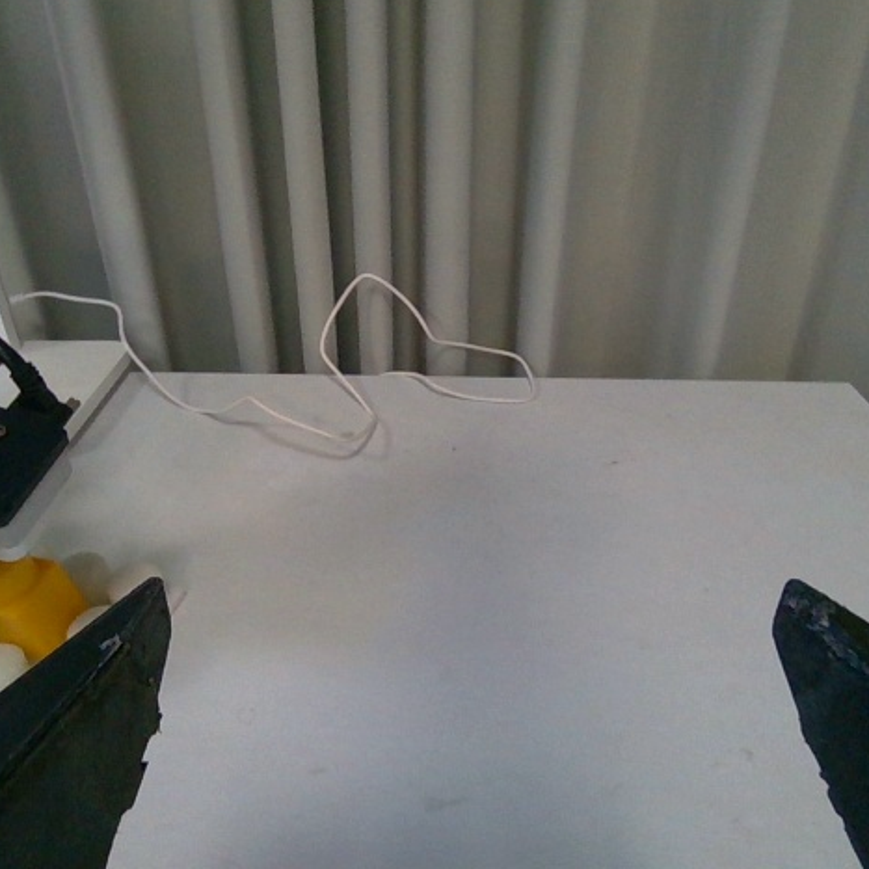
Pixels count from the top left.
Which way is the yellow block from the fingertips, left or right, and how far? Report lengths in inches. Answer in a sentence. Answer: The side offset from the fingertips to the yellow block works out to 6.5 inches to the left.
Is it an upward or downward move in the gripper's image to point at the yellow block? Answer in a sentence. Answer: Aiming the end effector at the yellow block requires, in the camera image, a move down.
